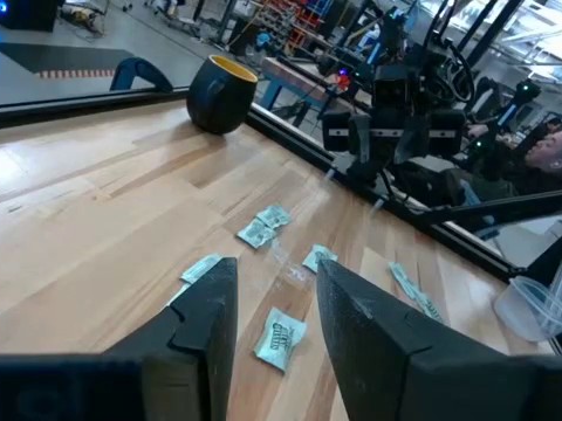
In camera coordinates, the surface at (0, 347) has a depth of 204 mm.
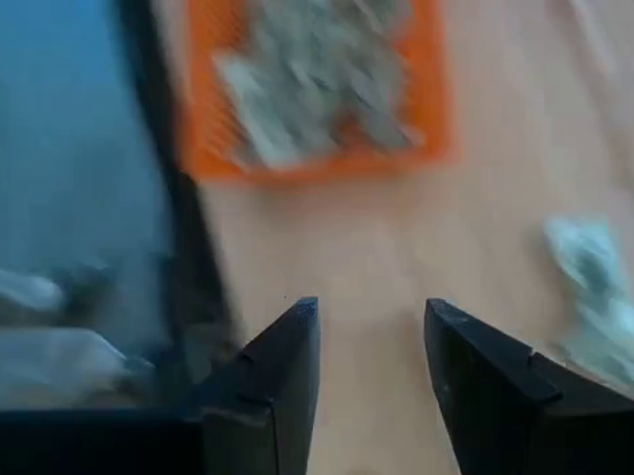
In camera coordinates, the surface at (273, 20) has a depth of 231 mm.
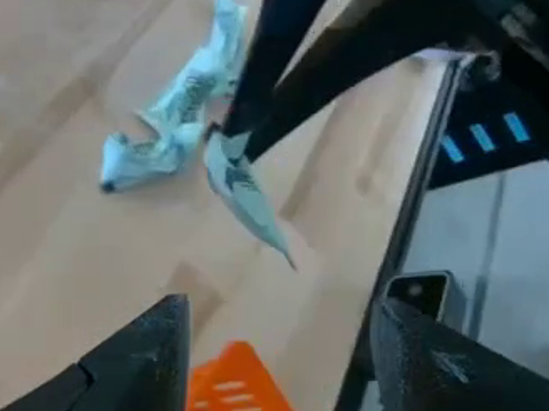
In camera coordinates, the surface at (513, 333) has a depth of 2420 mm.
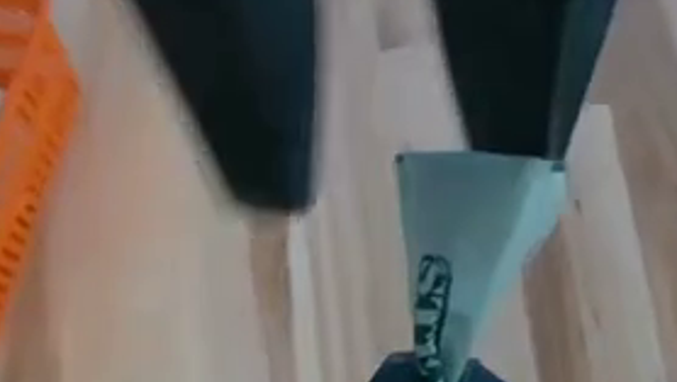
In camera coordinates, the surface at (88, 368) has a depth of 306 mm.
